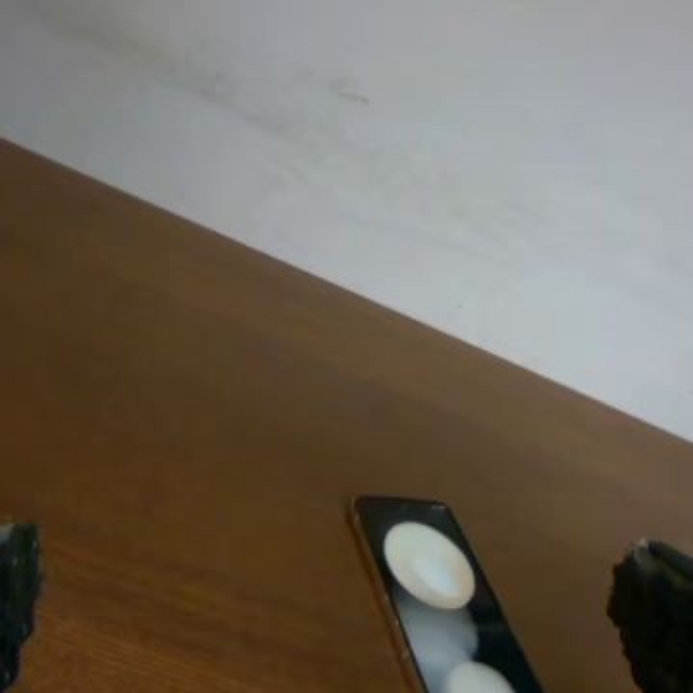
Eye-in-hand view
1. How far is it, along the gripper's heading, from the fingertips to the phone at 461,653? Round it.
about 5 in
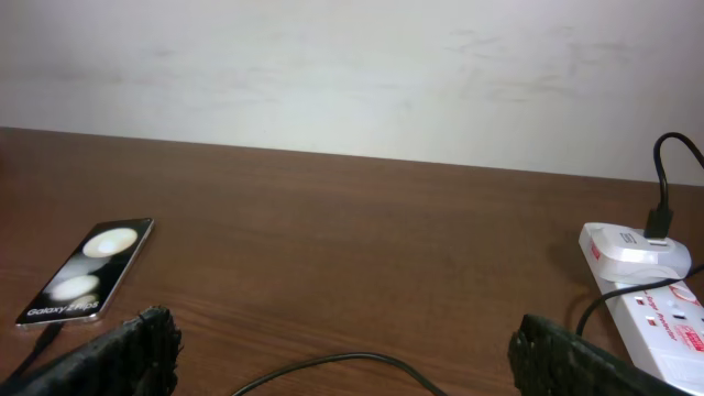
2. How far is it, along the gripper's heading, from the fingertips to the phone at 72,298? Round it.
about 8 in
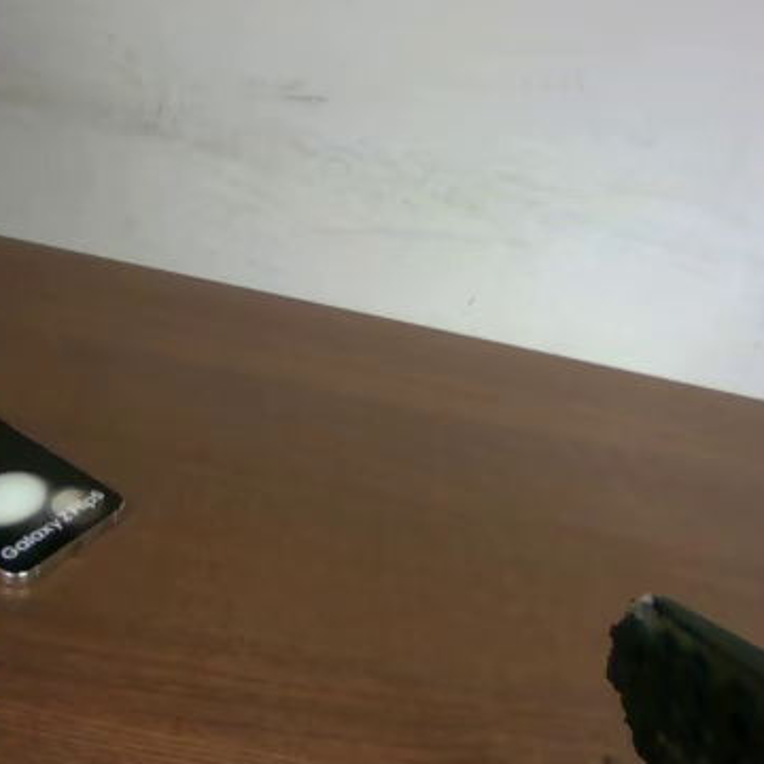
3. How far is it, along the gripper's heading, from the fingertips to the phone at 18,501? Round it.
about 8 in
